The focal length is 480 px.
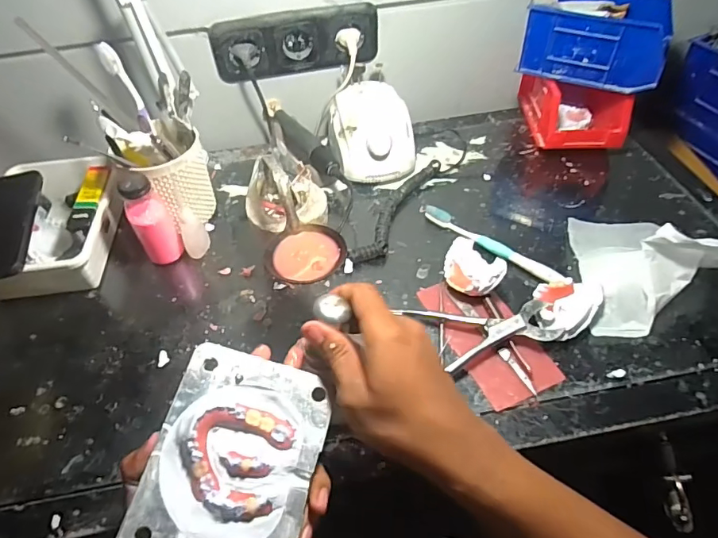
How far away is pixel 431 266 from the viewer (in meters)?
0.534

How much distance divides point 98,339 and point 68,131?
0.333 meters

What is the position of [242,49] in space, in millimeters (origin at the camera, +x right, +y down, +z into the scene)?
(-152, -286, 602)

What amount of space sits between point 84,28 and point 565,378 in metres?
0.667

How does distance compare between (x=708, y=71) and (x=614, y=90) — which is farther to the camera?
(x=708, y=71)

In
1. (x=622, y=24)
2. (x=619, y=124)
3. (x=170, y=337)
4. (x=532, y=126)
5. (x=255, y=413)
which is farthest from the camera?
(x=532, y=126)

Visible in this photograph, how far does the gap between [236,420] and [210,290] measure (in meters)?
0.223

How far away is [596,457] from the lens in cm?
61.8

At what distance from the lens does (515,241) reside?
1.790 feet

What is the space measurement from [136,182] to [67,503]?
11.31 inches

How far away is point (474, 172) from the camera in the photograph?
0.635m

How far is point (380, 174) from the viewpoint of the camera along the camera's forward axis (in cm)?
61.0

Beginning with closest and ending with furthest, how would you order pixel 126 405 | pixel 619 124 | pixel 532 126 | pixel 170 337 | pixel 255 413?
pixel 255 413 → pixel 126 405 → pixel 170 337 → pixel 619 124 → pixel 532 126

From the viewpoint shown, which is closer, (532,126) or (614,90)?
(614,90)

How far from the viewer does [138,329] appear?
0.491 m

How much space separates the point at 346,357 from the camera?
0.338 meters

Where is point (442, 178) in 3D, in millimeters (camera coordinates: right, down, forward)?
(111, -121, 631)

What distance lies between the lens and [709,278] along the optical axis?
0.507 meters

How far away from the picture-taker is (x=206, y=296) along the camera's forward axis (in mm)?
519

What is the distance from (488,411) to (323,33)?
0.499 m

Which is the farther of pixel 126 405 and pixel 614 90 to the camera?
pixel 614 90

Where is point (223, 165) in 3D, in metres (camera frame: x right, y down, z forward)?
(-0.192, -0.147, 0.661)

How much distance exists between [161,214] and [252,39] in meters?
0.265
